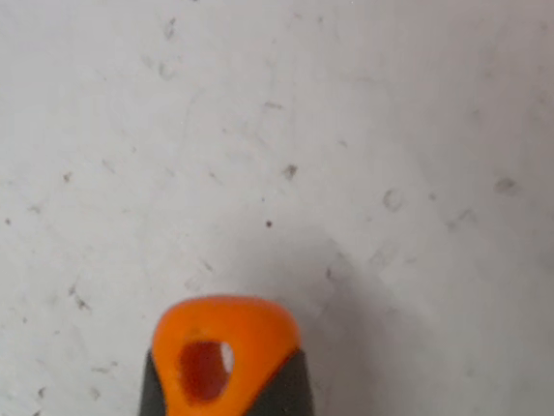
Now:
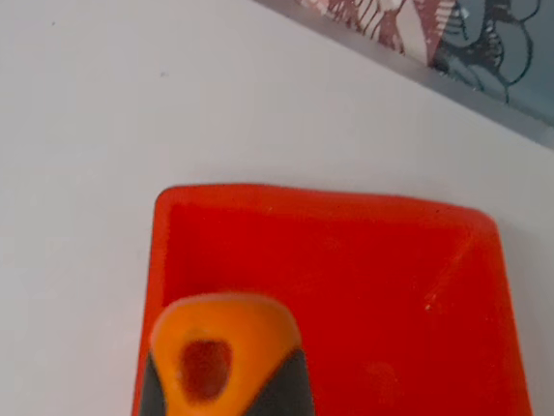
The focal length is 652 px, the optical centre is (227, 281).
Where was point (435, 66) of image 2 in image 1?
out of view
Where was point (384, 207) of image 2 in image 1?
out of view
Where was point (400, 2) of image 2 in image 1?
out of view
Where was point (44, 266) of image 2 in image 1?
out of view
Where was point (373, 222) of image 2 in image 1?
out of view
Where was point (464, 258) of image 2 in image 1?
out of view
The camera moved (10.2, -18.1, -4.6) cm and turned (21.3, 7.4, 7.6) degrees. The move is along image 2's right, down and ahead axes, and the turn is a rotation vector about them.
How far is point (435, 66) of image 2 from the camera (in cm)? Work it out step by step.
Same point in image 1: out of view, so can't triangulate
Depth by eye ≈ 41.3 cm
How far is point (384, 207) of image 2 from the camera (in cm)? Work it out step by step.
Same point in image 1: out of view, so can't triangulate
Depth by eye ≈ 25.5 cm
